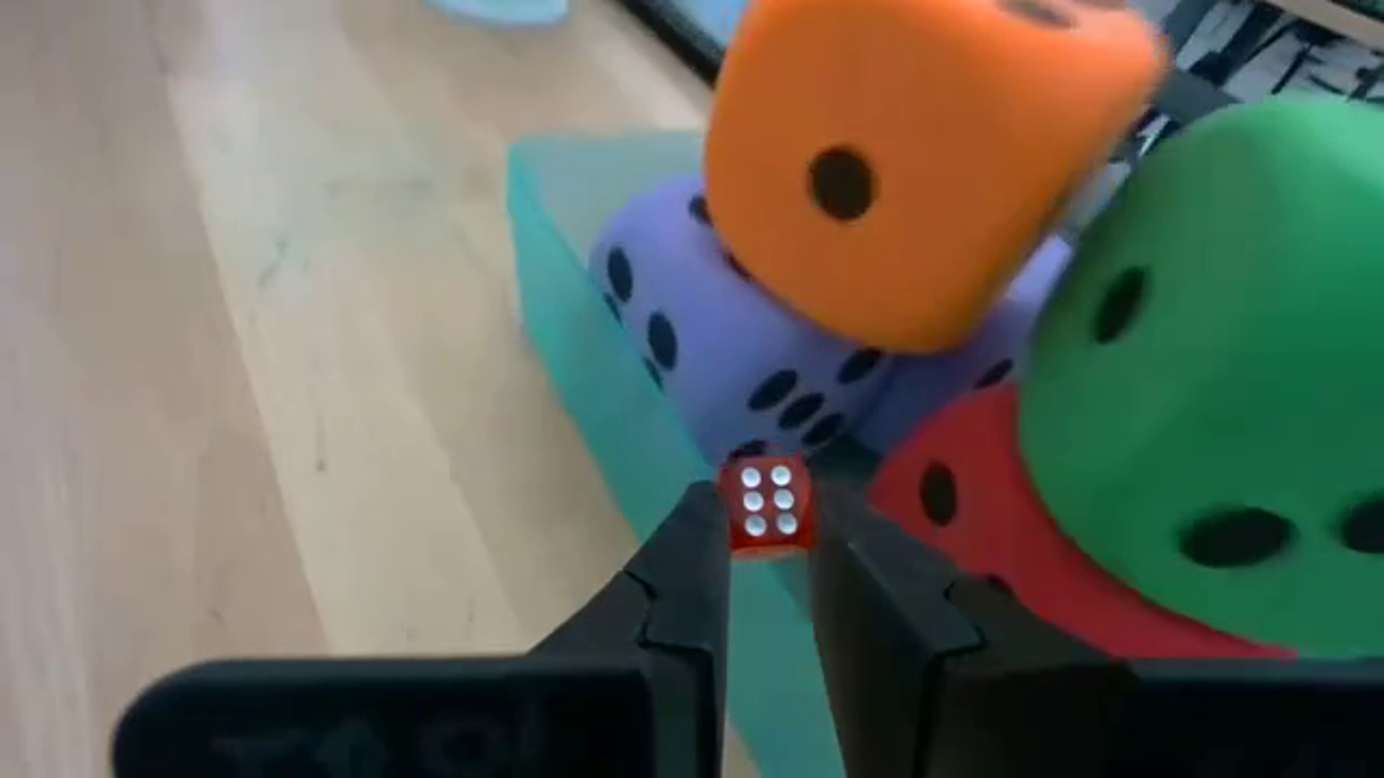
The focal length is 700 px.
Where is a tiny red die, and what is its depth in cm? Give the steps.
Pixel: (770, 504)
Edges: (762, 454), (770, 553)
Size in the image = sqrt((770 - 762)^2 + (553 - 454)^2) = 99 px
Actual size: about 1.5 cm
Distance = focal length * actual size / size in the image = 700 * 1.5 / 99 = 10.6 cm
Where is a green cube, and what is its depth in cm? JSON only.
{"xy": [1212, 370], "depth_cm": 11.7}
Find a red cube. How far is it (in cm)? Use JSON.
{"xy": [1017, 539], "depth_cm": 15.9}
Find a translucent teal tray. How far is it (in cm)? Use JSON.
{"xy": [628, 411], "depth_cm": 19.9}
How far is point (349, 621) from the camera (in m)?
0.184
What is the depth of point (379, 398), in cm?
23.4
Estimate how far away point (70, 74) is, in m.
0.309
